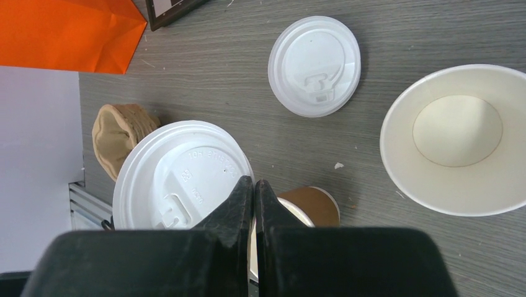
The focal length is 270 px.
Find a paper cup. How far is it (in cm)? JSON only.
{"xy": [453, 135], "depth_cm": 22.5}
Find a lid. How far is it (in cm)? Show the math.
Position in the image: (314, 65)
Edges: (314, 16), (314, 117)
Size in the image = 117 - 16 = 101 px
Physical size ~ 9.4 cm
Depth = focal length * physical size / size in the image = 270 * 9.4 / 101 = 25.1 cm
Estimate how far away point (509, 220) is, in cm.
21.7
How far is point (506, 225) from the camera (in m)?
0.22
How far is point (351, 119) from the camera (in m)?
0.28
